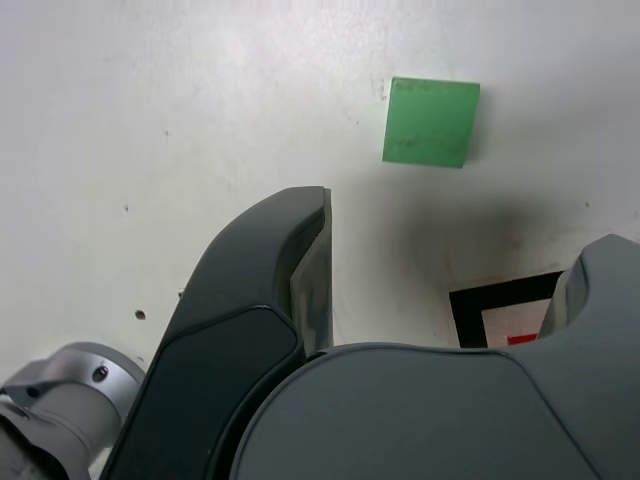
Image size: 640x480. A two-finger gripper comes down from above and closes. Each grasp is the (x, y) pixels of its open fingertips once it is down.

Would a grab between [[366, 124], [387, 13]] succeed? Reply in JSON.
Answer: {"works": false, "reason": "slips"}

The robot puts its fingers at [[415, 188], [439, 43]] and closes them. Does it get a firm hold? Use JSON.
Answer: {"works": true}

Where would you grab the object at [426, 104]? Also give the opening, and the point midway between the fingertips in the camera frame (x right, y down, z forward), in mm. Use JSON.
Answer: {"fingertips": [[367, 114], [481, 125]], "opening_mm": 63, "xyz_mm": [59, -67, 216]}

